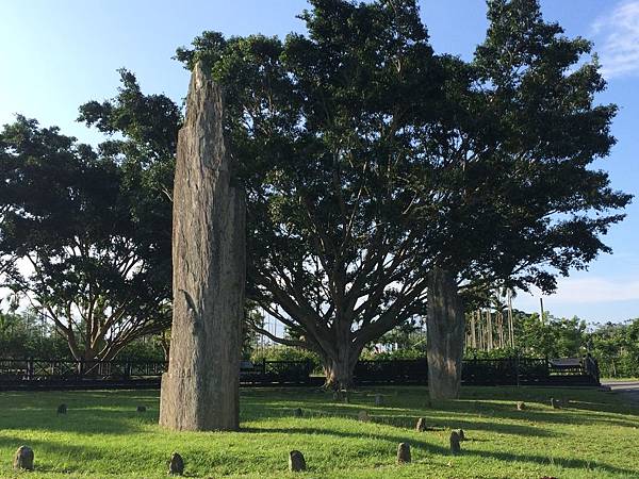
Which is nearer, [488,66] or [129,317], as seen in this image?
[488,66]

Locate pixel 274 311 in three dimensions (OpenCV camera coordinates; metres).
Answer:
(-1.87, 2.98, 25.05)

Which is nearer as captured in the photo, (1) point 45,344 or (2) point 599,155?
(2) point 599,155

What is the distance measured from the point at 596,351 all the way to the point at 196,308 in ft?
135

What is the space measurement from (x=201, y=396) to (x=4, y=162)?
60.0 ft

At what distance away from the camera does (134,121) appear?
70.6 ft

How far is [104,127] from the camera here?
80.6ft

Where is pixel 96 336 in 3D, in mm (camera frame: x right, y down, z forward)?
(-10763, 4701, 29172)

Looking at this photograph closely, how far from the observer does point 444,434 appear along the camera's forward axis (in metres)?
10.0

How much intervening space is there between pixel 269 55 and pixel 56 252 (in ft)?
44.3

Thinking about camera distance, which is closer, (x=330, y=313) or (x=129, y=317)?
(x=330, y=313)

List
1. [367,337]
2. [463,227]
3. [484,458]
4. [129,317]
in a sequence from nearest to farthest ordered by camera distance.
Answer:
[484,458], [463,227], [367,337], [129,317]

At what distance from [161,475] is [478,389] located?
1939 centimetres

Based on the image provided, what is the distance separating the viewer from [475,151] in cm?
2050

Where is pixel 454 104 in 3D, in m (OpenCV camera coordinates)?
(4.30, -4.30, 19.31)

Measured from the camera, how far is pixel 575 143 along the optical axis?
19.6m

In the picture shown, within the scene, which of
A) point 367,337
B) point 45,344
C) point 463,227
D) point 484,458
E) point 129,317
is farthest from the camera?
point 45,344

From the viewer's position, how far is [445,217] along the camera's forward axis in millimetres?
20078

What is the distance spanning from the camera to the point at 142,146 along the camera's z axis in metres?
22.1

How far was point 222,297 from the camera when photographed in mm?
10281

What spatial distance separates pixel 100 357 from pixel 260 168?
15411mm

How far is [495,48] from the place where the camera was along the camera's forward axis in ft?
67.4

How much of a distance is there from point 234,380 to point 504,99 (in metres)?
14.3
